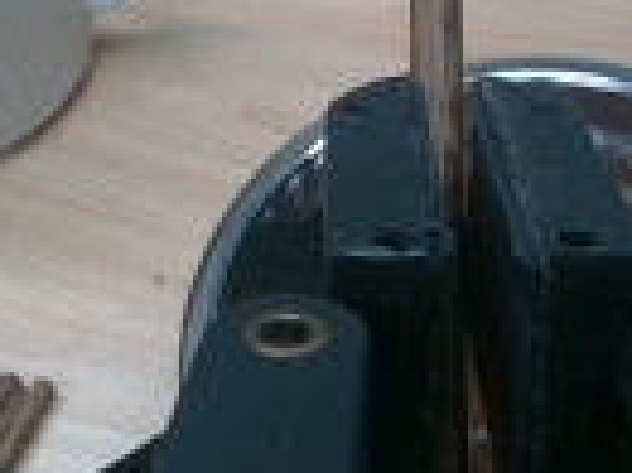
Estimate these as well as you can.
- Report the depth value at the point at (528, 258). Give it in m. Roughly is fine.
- 0.08 metres
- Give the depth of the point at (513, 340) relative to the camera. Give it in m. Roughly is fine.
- 0.08 metres
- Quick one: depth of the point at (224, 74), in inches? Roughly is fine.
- 13 inches
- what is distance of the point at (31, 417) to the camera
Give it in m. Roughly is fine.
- 0.26 metres
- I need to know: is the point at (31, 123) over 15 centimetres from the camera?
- yes
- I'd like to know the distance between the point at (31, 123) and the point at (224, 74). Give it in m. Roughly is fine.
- 0.06 metres
